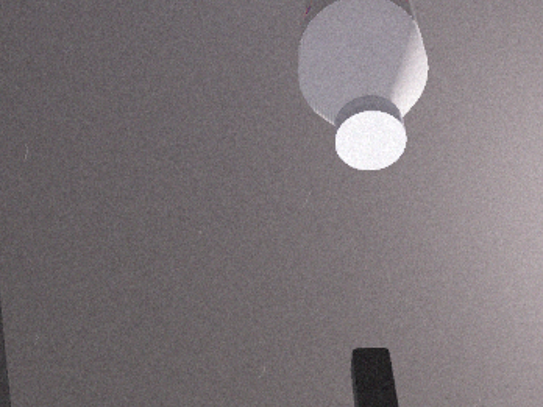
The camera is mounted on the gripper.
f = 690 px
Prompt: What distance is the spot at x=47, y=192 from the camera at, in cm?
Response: Seen from the camera, the spot at x=47, y=192 lies at a depth of 57.7 cm.

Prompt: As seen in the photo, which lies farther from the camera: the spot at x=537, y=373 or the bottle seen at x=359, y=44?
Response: Between the spot at x=537, y=373 and the bottle seen at x=359, y=44, the more distant from the lens is the spot at x=537, y=373.

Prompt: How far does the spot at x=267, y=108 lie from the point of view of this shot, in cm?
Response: Measured from the camera, the spot at x=267, y=108 is 51.6 cm away.

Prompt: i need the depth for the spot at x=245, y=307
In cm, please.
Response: The spot at x=245, y=307 has a depth from the camera of 65.2 cm.

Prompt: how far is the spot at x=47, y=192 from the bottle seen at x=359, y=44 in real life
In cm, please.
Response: Taking depth into account, the bottle seen at x=359, y=44 and the spot at x=47, y=192 are 35.5 cm apart.

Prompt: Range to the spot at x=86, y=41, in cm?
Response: The depth at the spot at x=86, y=41 is 49.0 cm.

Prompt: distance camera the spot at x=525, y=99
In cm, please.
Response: By my estimate, the spot at x=525, y=99 is 50.0 cm from the camera.

